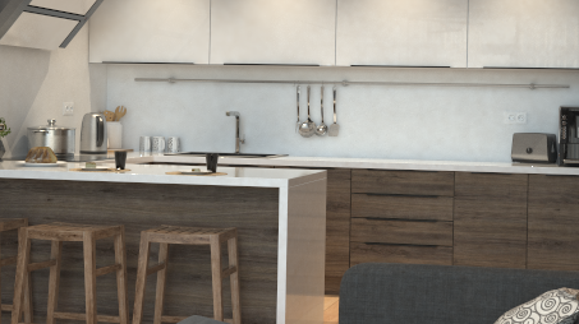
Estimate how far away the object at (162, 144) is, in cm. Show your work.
Edges: (139, 145), (180, 144)
True size: about 28.8 cm
Apparent size = sqrt((180 - 139)^2 + (145 - 144)^2) = 41 px
Focal length: about 1130 px
Distance from the camera = focal length * true size / apparent size = 1130 * 28.8 / 41 = 793.8 cm
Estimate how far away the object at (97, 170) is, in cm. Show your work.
Edges: (73, 170), (129, 171)
True size: about 28.1 cm
Apparent size = sqrt((129 - 73)^2 + (171 - 170)^2) = 56 px
Distance from the camera = focal length * true size / apparent size = 1130 * 28.1 / 56 = 567.0 cm
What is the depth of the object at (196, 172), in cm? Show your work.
Edges: (166, 171), (226, 174)
True size: about 29.3 cm
Apparent size = sqrt((226 - 166)^2 + (174 - 171)^2) = 60 px
Distance from the camera = focal length * true size / apparent size = 1130 * 29.3 / 60 = 551.8 cm
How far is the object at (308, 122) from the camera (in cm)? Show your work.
Edges: (321, 84), (321, 136)
True size: about 35.2 cm
Apparent size = 136 - 84 = 52 px
Distance from the camera = focal length * true size / apparent size = 1130 * 35.2 / 52 = 764.9 cm
